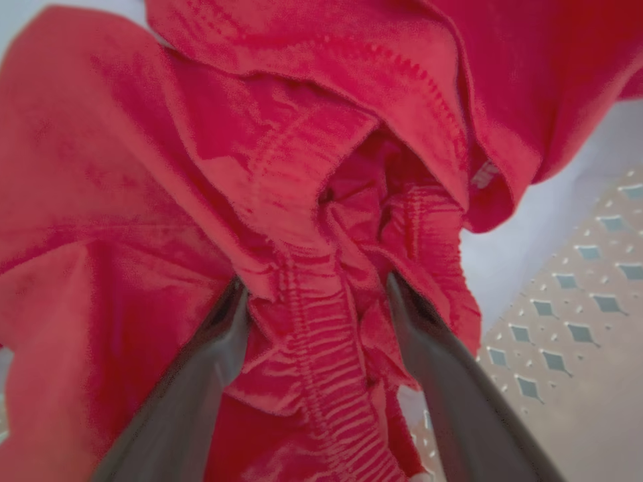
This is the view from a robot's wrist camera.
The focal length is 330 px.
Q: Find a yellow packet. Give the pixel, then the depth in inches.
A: yellow packet not found
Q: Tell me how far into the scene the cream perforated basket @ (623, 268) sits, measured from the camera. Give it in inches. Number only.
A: 4.0
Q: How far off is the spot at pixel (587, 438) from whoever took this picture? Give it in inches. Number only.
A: 3.5
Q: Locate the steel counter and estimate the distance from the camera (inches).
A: not found
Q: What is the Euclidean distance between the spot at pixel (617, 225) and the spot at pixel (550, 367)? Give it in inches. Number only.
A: 2.1
